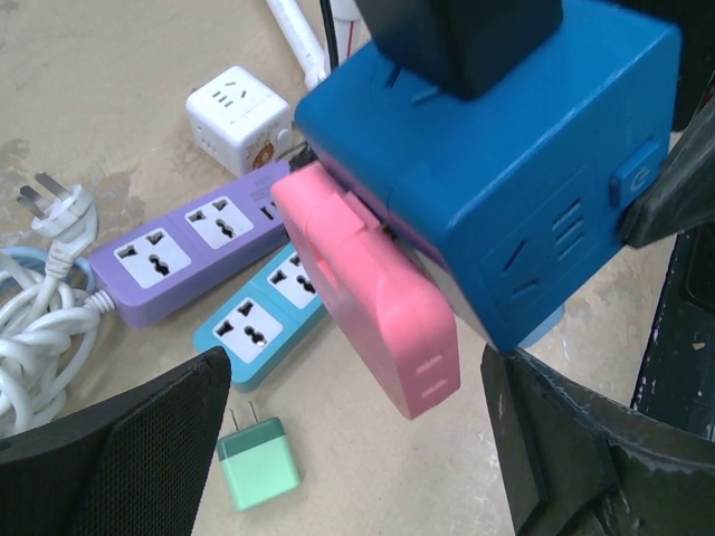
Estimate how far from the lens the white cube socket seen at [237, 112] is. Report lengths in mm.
Estimated at 358 mm.
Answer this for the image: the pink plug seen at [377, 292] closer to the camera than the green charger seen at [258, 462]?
Yep
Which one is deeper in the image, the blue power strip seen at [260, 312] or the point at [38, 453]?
The farther one is the blue power strip seen at [260, 312].
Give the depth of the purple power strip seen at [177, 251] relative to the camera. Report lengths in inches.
It's 12 in away.
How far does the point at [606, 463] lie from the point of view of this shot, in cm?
About 7 cm from the camera.
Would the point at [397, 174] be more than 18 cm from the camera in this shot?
Nope
